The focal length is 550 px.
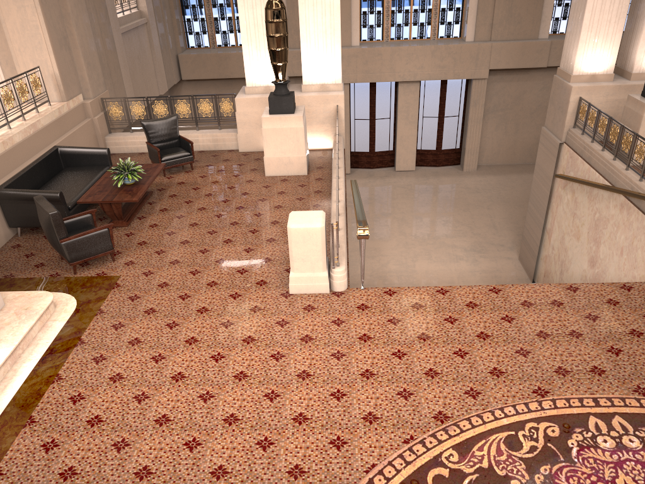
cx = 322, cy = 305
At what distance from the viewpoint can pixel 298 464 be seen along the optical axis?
4.12 metres

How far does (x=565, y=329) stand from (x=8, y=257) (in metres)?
6.67

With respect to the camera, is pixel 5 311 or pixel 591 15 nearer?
pixel 5 311

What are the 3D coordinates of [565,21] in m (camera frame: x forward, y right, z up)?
(15.83, 6.93, 8.12)

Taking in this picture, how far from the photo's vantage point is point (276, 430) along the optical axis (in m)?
4.41

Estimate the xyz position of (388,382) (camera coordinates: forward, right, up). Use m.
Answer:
(4.83, 0.58, -0.67)

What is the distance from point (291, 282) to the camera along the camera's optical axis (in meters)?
6.04

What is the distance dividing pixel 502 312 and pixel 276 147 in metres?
4.95

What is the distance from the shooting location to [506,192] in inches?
624

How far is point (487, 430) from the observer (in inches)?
171

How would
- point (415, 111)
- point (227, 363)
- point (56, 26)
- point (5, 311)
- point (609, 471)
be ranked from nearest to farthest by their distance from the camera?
point (609, 471) < point (227, 363) < point (5, 311) < point (56, 26) < point (415, 111)

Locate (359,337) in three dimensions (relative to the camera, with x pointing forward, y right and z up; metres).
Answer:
(5.40, 0.36, -0.31)

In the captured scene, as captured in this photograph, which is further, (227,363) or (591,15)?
(591,15)

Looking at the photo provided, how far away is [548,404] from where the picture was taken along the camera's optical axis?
4552 millimetres

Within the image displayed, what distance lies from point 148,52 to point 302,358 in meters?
11.9

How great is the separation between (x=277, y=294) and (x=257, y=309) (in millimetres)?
338

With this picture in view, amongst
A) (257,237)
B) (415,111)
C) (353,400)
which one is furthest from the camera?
(415,111)

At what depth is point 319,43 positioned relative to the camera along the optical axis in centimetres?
958

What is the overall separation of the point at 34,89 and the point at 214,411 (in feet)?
23.4

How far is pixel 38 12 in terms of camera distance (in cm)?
879

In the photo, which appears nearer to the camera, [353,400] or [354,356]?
[353,400]

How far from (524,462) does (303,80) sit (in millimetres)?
8026

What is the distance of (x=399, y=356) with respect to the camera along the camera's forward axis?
16.8 feet
